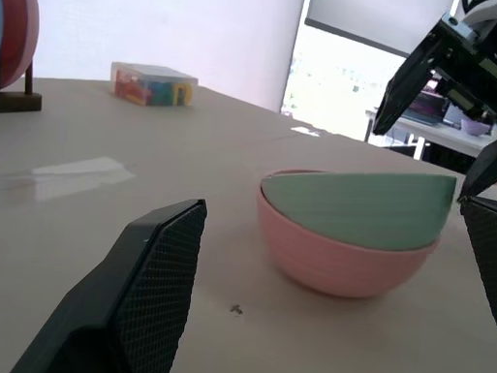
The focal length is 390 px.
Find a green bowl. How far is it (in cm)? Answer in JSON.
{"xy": [397, 220], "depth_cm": 22.1}
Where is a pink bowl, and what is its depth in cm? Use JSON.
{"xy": [333, 267], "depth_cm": 23.3}
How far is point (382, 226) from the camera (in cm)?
22.1
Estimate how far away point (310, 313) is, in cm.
23.8
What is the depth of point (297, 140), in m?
0.65
